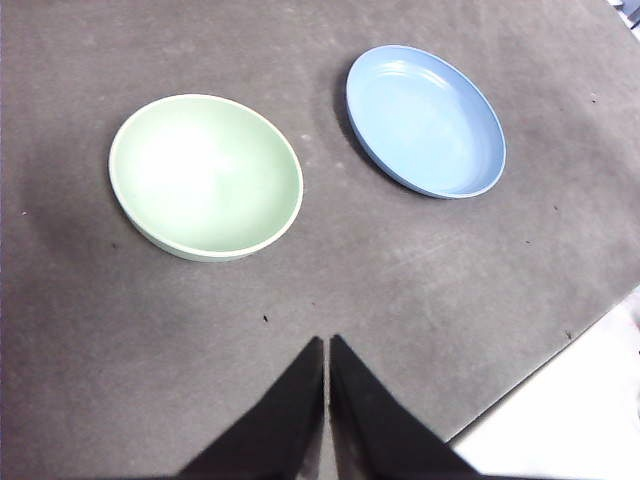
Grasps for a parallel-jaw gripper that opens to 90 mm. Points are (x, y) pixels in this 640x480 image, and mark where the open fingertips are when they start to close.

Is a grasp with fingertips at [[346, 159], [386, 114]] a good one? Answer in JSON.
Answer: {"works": true}

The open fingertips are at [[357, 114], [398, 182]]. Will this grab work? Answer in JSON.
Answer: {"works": false, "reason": "too_narrow"}

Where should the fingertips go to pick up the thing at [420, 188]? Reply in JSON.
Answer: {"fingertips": [[330, 124], [396, 132]]}

